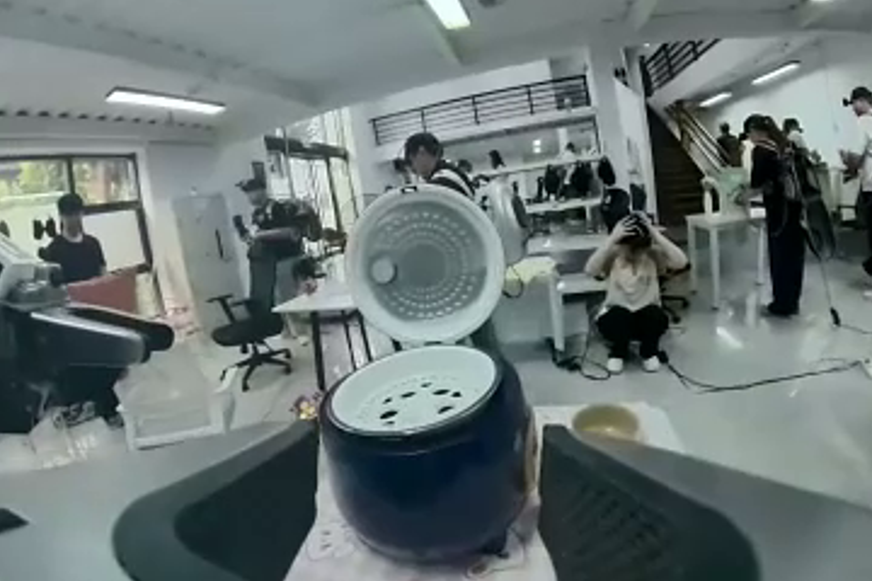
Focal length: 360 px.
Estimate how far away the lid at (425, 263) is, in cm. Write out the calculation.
Actual size ≈ 26.3 cm
Opposite edges: (347, 263), (502, 263)
Apparent size = 502 − 347 = 155 px
Distance = focal length × actual size ÷ apparent size = 360 × 26.3 ÷ 155 = 61.1 cm
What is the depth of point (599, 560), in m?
0.06
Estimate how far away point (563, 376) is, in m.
2.23
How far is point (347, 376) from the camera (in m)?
0.53
